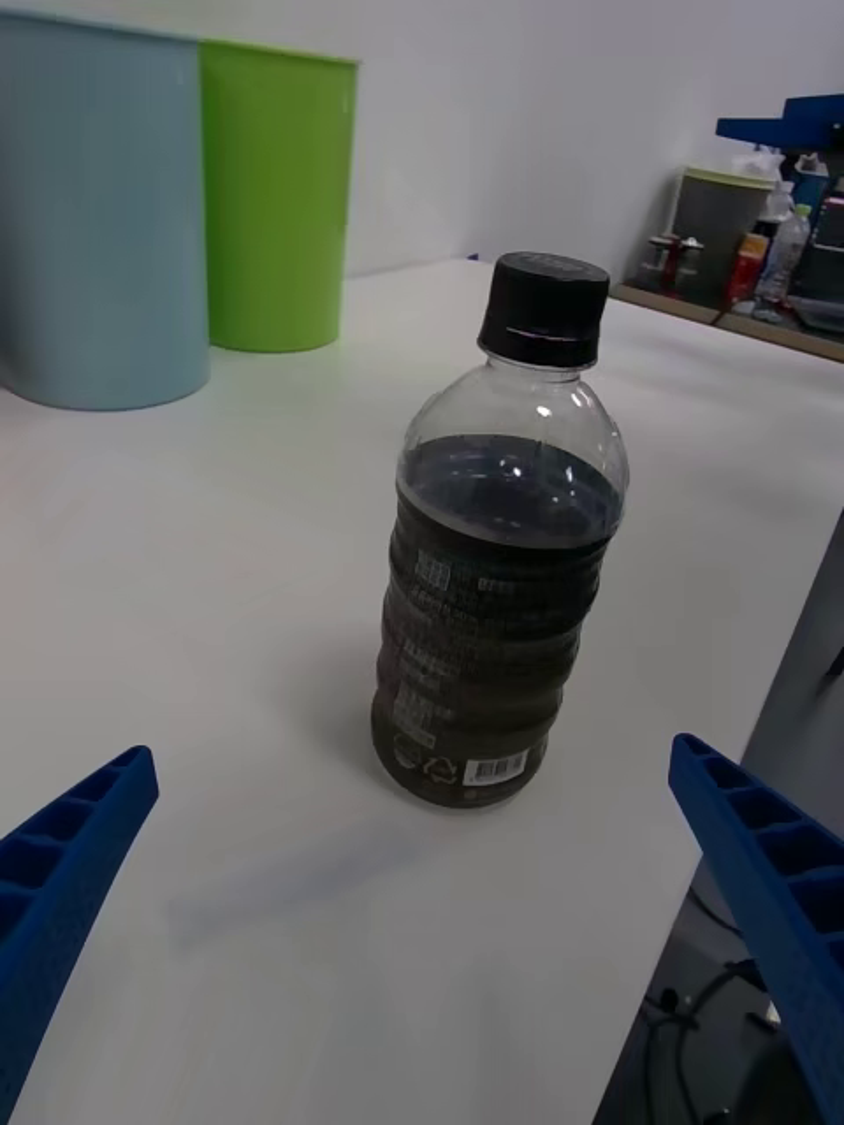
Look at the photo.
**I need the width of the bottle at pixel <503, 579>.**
6.3 centimetres

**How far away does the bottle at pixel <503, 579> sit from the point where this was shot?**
That's 19.2 centimetres.

